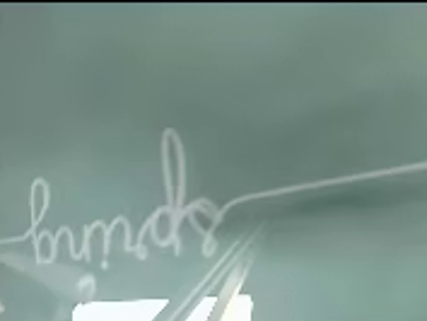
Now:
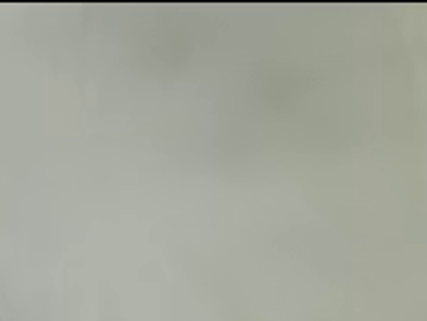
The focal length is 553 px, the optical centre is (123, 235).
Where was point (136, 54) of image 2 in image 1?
out of view
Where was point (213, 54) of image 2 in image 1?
out of view
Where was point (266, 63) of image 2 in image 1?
out of view
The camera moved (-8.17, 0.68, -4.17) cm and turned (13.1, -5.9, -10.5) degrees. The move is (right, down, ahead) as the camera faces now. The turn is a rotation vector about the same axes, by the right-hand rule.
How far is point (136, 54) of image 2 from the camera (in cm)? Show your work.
Same point in image 1: out of view, so can't triangulate
Depth: about 29.3 cm
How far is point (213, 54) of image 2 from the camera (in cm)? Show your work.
Same point in image 1: out of view, so can't triangulate
Depth: about 26.2 cm
